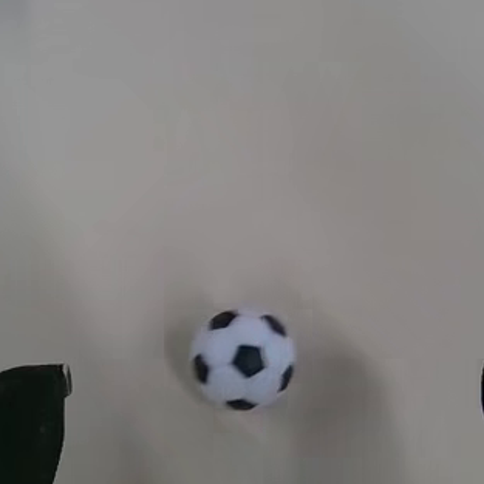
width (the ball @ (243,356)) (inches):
0.8
